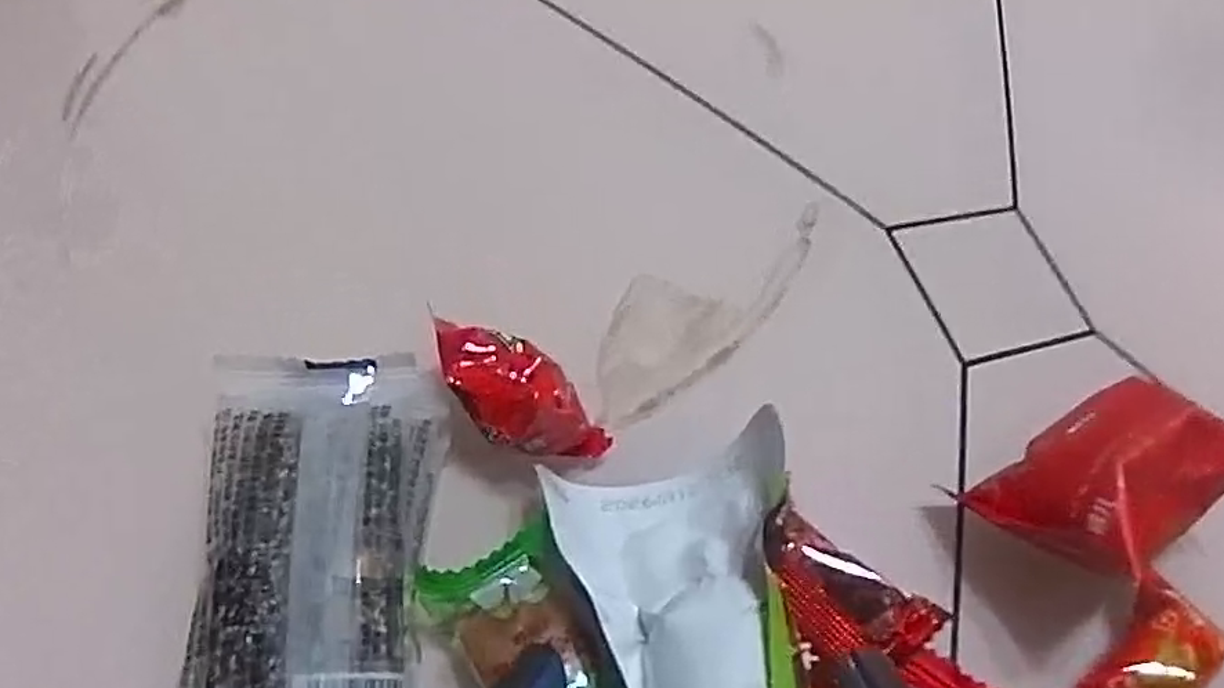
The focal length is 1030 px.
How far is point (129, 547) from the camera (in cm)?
18.9
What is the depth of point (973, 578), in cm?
22.1
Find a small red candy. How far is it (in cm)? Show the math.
Location: (510, 387)
Edges: (473, 419), (554, 362)
Size in the image = sqrt((554 - 473)**2 + (419 - 362)**2) = 99 px
Physical size ~ 2.0 cm
Distance = focal length * physical size / size in the image = 1030 * 2.0 / 99 = 20.8 cm
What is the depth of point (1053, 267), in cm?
27.6
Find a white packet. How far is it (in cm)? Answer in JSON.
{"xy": [670, 568], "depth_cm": 18.3}
